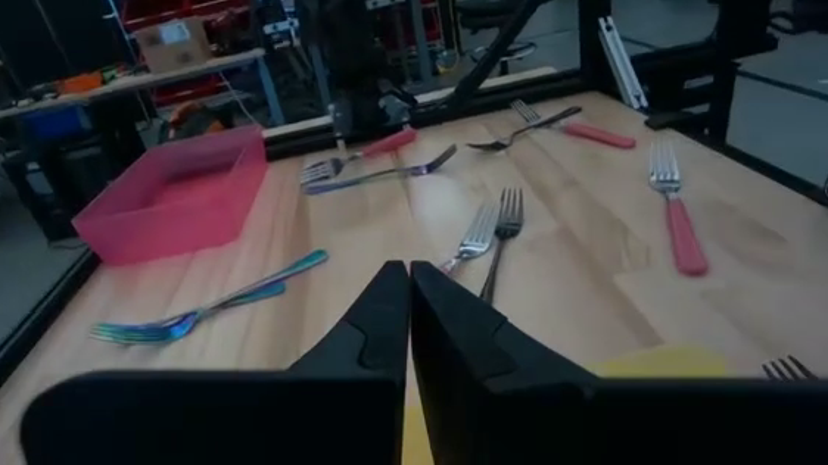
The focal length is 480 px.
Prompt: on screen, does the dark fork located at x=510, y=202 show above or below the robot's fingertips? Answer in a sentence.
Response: The dark fork located at x=510, y=202 appears above the robot's fingertips in the picture.

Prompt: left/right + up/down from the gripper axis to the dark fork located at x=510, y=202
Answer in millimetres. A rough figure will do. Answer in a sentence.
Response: You'd move 130 millimetres right and 111 millimetres down.

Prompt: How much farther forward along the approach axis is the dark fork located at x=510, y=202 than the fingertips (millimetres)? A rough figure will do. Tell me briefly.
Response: 370 millimetres in the pointing direction.

